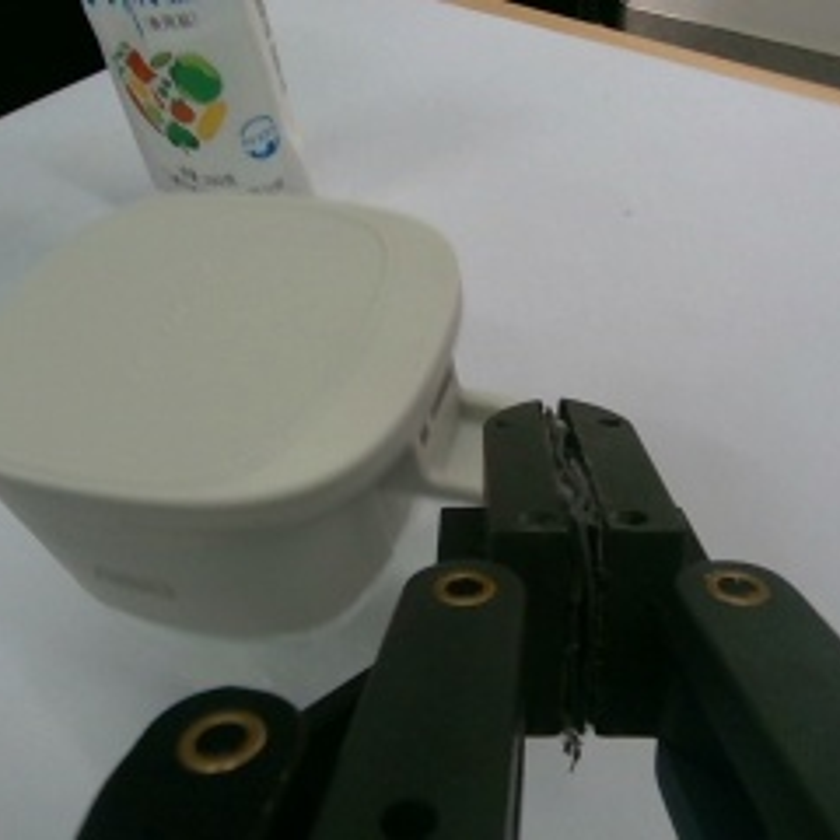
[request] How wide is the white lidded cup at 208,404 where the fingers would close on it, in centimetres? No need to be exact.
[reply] 9 cm
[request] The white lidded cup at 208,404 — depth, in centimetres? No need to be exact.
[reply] 12 cm
